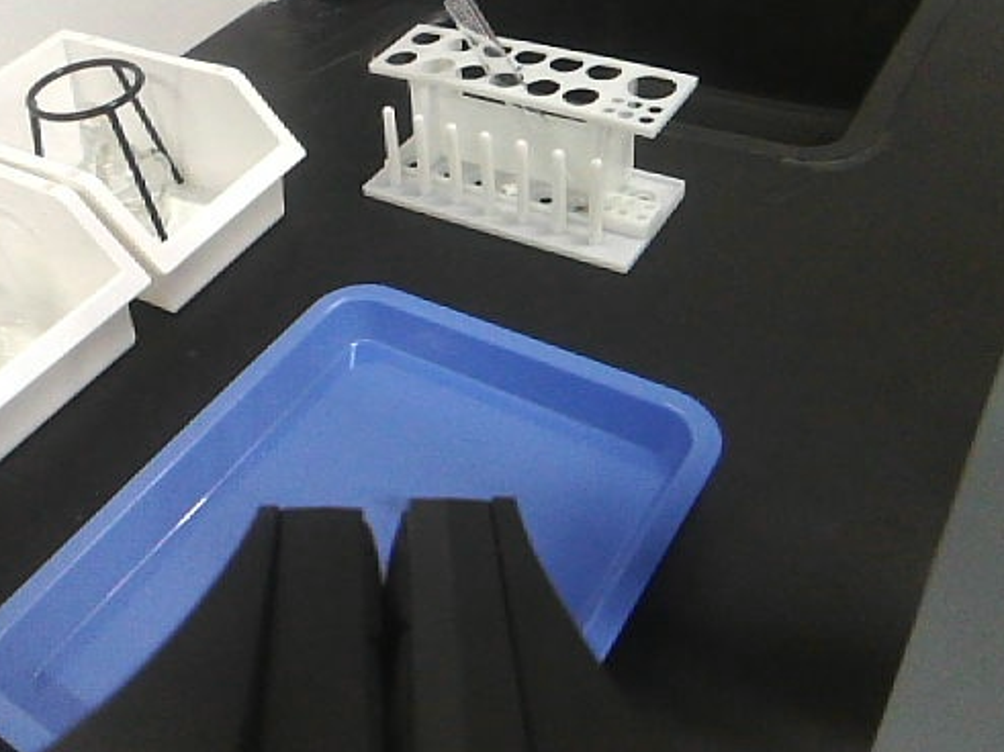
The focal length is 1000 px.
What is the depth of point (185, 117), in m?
0.764
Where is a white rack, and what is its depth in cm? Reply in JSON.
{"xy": [522, 160], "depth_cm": 67.7}
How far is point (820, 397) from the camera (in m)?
0.574
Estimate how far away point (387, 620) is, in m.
0.100
